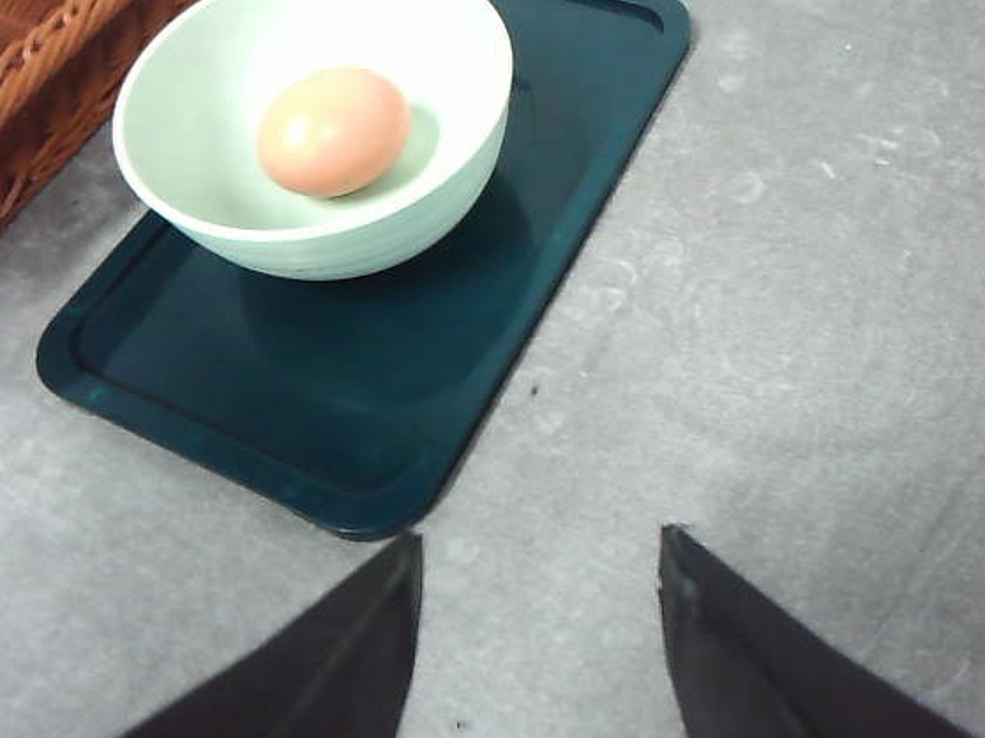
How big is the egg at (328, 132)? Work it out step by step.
Real size ≈ 5.3 cm
Opposite edges: (258, 132), (408, 132)
Apparent size = 408 − 258 = 150 px
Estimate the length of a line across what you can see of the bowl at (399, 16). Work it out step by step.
Real size ≈ 12.7 cm
Opposite edges: (113, 115), (505, 115)
Apparent size = 505 − 113 = 392 px
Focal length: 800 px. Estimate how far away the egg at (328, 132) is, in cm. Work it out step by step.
Distance = focal length × real size / apparent size = 800 × 5.3 / 150 = 28.3 cm
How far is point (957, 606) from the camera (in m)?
0.23
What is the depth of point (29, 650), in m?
0.25
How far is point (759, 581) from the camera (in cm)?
23.9
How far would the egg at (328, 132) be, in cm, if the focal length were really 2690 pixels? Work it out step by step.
Distance = focal length × real size / apparent size = 2690 × 5.3 / 150 = 95.0 cm
